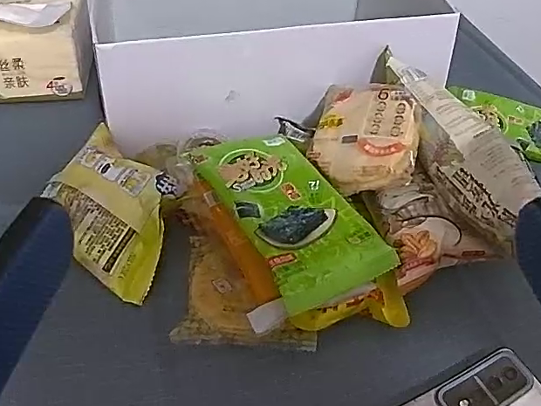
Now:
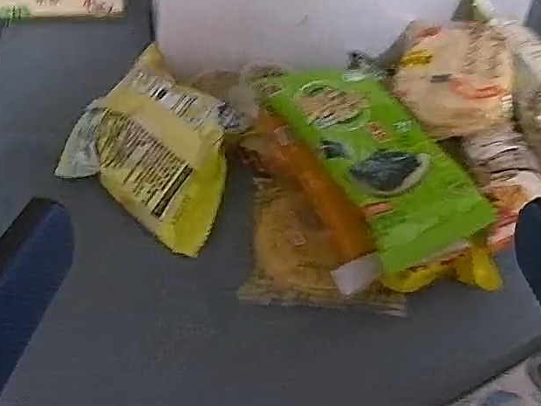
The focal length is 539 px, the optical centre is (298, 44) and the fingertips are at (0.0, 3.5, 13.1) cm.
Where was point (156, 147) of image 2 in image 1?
[103, 214]
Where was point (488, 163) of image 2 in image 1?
[399, 212]
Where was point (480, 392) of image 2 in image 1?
out of view
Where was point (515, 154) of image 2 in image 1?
[424, 202]
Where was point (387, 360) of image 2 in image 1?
[304, 389]
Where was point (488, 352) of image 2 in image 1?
[398, 381]
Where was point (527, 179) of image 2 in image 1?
[434, 225]
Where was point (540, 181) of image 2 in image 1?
[447, 226]
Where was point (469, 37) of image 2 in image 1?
[376, 98]
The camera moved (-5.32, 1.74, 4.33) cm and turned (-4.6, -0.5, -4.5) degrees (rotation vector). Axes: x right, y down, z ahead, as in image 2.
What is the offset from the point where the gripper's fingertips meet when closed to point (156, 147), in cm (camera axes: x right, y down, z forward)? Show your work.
Same point in image 1: (103, 214)
Lens distortion: too large to triangulate
Depth by eye ≈ 28.8 cm
Right of the camera ≈ -7.9 cm
Down from the camera ≈ 5.7 cm
From the fingertips = (right, down, depth) - fingertips = (-7.9, 5.7, 28.8) - (0.0, 3.5, 13.1) = (-7.9, 2.2, 15.7) cm
Between the fingers? no
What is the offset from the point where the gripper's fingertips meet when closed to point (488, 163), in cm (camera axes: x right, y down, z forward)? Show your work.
Same point in image 1: (399, 212)
Lens distortion: too large to triangulate
Depth by eye ≈ 30.4 cm
Right of the camera ≈ 11.4 cm
Down from the camera ≈ 7.2 cm
From the fingertips = (right, down, depth) - fingertips = (11.4, 7.2, 30.4) - (0.0, 3.5, 13.1) = (11.4, 3.7, 17.3) cm
Between the fingers? no
